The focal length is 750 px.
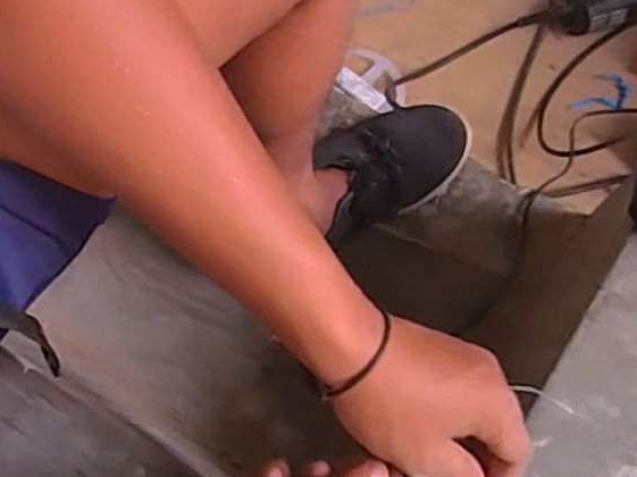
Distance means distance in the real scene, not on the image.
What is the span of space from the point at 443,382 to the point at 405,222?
41.0 centimetres

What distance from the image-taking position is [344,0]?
40.9 cm

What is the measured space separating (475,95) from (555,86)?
0.344 ft

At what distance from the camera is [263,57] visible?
0.408 metres

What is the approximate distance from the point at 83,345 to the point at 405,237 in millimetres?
333

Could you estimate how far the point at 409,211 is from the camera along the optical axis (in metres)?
0.760

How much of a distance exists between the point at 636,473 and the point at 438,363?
18.5cm

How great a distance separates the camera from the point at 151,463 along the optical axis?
46.2 centimetres

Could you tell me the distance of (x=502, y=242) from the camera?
753mm

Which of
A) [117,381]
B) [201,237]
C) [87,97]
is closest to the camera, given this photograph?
[87,97]

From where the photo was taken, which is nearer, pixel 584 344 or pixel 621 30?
pixel 584 344

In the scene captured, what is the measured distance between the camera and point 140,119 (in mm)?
278

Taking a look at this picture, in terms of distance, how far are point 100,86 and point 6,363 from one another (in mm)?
281

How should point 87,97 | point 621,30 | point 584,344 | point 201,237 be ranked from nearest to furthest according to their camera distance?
1. point 87,97
2. point 201,237
3. point 584,344
4. point 621,30

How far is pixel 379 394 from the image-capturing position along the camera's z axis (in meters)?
0.344

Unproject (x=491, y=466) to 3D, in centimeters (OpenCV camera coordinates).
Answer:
(8.9, 11.8, 39.3)

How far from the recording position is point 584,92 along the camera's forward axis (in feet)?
3.137

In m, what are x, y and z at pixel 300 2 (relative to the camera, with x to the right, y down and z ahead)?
(-0.010, -0.123, 0.389)

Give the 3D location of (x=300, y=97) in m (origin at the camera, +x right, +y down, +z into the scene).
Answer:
(-0.011, -0.085, 0.447)

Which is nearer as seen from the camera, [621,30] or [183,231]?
[183,231]

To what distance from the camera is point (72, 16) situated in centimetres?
26.4

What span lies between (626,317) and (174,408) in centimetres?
40.4

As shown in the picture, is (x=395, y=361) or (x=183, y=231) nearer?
(x=183, y=231)
